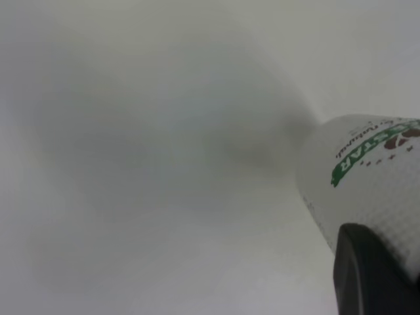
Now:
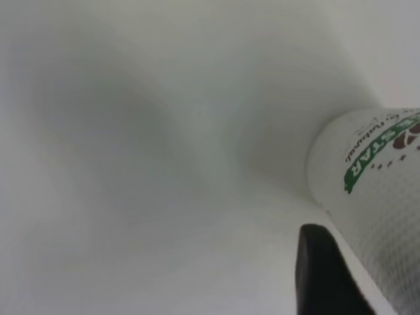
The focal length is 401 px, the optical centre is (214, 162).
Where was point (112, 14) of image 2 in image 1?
[118, 81]
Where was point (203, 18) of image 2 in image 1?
[187, 80]
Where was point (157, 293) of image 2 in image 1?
[155, 296]
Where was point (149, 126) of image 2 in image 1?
[147, 163]
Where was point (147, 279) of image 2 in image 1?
[146, 285]
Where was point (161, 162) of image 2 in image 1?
[156, 190]
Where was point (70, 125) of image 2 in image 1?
[87, 164]
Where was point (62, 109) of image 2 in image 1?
[81, 151]
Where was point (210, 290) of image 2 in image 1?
[198, 293]
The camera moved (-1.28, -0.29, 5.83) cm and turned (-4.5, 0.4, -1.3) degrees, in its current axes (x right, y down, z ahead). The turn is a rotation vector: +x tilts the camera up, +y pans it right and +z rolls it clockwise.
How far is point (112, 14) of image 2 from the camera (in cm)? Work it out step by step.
Match in image 1: (118, 81)
Lens distortion: small
With the camera's turn undone = (118, 81) rotated by (4.5, -0.4, 1.3) degrees = (115, 45)
Parallax in y = 45 − 14 = 31 px
Pixels from centre = 45 − 162 = -117 px
Depth = (focal length × move down − pixels from centre × move ahead) / parallax = (401 × (-0.29) − (-117) × 5.83) / 31 = (-116.29 − (-682.11)) / 31 = 565.82 / 31 = 18.3 cm
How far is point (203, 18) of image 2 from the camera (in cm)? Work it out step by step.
Match in image 1: (187, 80)
Lens distortion: small
With the camera's turn undone = (187, 80) rotated by (4.5, -0.4, 1.3) degrees = (186, 46)
Parallax in y = 46 − 18 = 28 px
Pixels from centre = 46 − 162 = -116 px
Depth = (focal length × move down − pixels from centre × move ahead) / parallax = (401 × (-0.29) − (-116) × 5.83) / 28 = (-116.29 − (-676.28)) / 28 = 559.99 / 28 = 20.0 cm
